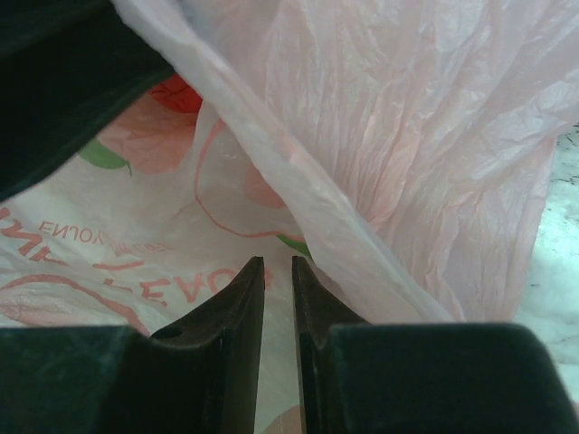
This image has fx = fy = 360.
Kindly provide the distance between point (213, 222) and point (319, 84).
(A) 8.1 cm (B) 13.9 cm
A
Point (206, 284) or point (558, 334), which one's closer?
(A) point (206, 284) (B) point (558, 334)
B
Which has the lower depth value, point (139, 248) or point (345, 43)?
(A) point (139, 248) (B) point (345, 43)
B
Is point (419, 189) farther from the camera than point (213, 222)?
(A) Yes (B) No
B
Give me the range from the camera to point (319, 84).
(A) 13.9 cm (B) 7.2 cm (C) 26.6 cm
A
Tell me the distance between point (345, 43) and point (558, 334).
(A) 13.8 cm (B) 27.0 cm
A
